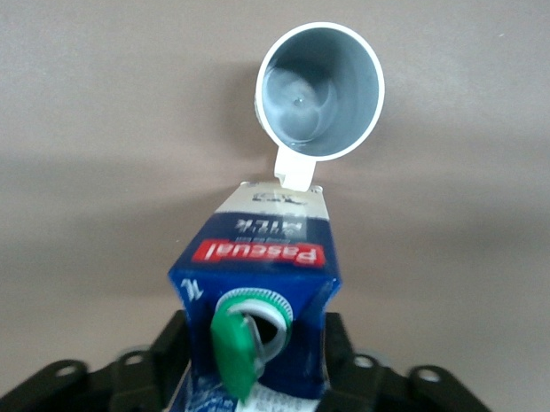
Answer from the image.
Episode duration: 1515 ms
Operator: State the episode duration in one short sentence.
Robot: The episode duration is 1515 ms.
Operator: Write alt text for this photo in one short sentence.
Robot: A black gripper holds an open blue milk carton beside a white mug on a plain surface.
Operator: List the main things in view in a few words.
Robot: Mug, milk carton, black gripper fingers
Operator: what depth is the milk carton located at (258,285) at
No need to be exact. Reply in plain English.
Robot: Somewhere near 12 cm.
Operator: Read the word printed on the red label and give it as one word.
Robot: Pascual
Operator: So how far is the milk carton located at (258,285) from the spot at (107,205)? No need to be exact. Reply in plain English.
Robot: Estimated: 24 cm.
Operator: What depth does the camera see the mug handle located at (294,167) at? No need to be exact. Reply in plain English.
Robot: It's roughly 23 cm from the lens.
